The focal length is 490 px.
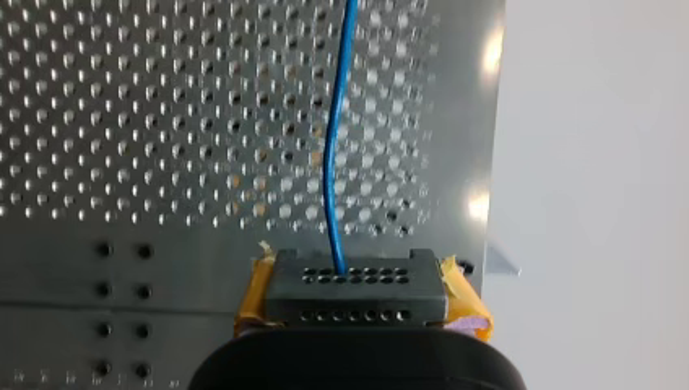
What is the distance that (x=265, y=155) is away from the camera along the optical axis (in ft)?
1.191

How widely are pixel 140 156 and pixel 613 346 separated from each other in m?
0.408

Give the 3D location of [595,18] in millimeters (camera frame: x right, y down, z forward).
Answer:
(182, -139, 358)

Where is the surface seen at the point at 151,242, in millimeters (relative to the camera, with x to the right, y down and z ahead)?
(-146, 26, 368)

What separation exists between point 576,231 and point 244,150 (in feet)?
0.870

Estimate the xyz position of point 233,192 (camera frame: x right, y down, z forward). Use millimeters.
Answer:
(-85, -12, 364)

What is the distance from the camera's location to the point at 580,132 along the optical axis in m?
0.372

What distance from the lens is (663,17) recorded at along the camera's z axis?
1.180 feet

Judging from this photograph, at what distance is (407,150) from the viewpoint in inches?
14.23

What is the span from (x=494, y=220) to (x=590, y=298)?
10.6 centimetres

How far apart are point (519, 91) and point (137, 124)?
0.927 ft

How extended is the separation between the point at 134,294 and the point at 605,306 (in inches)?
14.73

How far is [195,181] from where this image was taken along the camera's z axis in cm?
36.3

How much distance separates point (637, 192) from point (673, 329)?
0.122 meters

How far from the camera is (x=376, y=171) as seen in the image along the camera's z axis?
363mm

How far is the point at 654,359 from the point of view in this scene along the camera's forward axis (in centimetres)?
41.2

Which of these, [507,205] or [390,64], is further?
[507,205]

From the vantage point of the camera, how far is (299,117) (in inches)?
14.15

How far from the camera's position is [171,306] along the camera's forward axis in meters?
0.372
